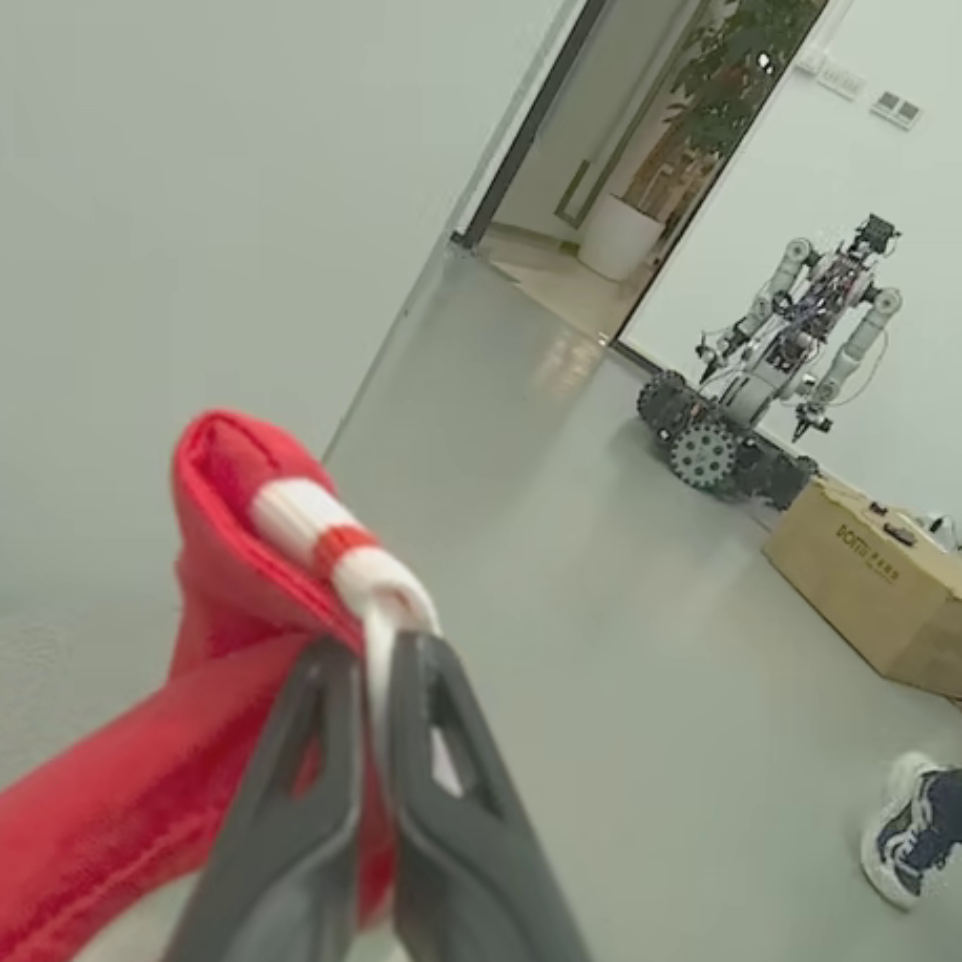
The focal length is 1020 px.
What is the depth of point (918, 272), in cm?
371.0
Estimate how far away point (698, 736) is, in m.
2.18
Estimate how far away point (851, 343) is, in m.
3.63
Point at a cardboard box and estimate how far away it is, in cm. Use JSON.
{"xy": [906, 599], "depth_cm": 284.7}
